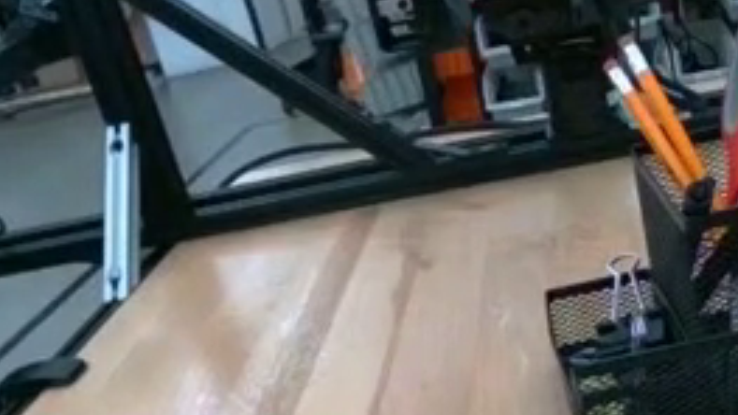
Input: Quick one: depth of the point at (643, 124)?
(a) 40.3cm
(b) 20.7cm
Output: a
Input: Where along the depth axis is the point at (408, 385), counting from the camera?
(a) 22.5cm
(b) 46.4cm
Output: b
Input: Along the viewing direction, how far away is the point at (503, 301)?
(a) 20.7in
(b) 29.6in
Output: a
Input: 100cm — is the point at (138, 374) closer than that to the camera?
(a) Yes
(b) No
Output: a
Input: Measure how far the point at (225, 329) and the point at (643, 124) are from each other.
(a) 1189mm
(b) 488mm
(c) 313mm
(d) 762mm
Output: c
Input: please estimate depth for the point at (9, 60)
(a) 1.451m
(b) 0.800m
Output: b
